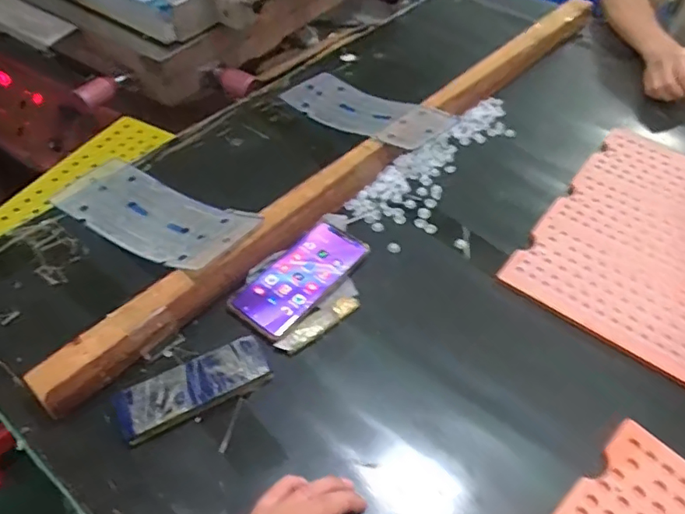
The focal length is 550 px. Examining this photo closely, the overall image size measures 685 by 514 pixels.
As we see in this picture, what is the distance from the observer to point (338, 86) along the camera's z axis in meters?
0.876

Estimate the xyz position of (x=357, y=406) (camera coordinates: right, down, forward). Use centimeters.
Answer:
(1.5, 14.9, 54.9)

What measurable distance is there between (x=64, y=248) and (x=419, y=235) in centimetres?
42.4

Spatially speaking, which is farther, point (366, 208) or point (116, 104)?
point (116, 104)

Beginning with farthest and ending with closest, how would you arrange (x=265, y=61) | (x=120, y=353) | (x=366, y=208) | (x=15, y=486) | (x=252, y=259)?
1. (x=15, y=486)
2. (x=265, y=61)
3. (x=366, y=208)
4. (x=252, y=259)
5. (x=120, y=353)

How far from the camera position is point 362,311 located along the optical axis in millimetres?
614

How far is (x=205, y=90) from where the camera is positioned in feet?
3.207

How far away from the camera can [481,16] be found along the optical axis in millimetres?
1098

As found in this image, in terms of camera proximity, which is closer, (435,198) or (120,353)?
(120,353)

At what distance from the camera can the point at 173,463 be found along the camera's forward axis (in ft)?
1.655

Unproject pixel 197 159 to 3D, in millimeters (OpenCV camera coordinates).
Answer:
(-210, -142, 808)

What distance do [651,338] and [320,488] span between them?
15.15 inches

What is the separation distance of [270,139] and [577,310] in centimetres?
50.0

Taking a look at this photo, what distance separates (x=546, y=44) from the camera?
0.959 m

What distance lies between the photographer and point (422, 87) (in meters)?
0.958

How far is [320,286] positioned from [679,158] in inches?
22.46

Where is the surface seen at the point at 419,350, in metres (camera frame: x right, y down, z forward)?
(0.085, 0.103, 0.604)

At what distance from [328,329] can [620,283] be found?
1.115 ft

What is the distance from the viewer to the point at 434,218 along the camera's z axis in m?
0.718

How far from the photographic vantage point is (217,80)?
95.4cm

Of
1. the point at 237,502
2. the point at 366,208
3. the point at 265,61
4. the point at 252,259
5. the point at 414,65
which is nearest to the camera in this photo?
the point at 237,502

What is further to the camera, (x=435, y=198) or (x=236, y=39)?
(x=236, y=39)

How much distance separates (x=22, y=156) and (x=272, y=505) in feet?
3.543
